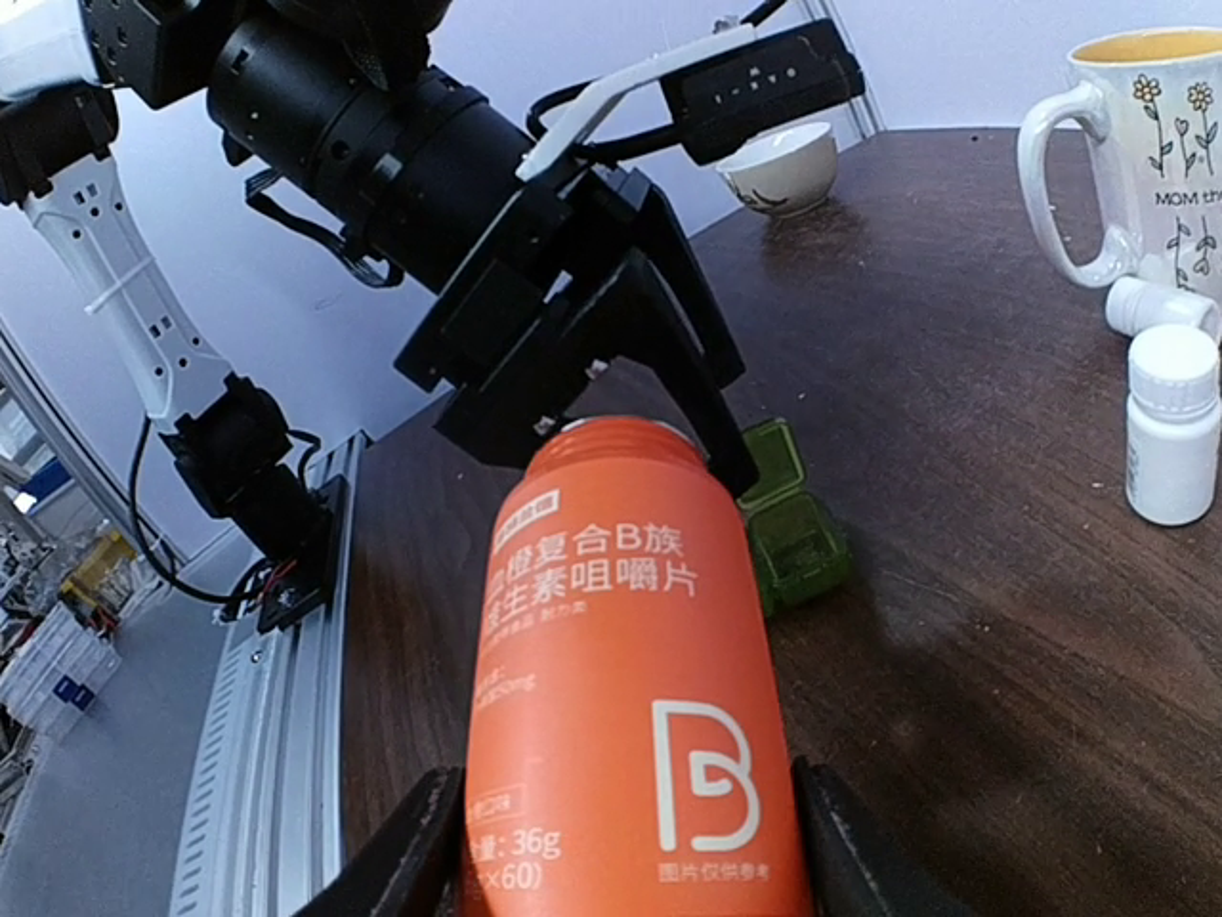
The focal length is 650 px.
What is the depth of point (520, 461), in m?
0.18
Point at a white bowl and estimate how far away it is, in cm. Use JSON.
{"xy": [783, 172], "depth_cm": 51.0}
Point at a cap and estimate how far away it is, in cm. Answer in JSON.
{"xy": [1173, 358], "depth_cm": 13.6}
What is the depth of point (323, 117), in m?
0.16
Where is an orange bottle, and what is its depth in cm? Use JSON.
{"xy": [631, 791], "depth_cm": 6.9}
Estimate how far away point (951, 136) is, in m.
0.55
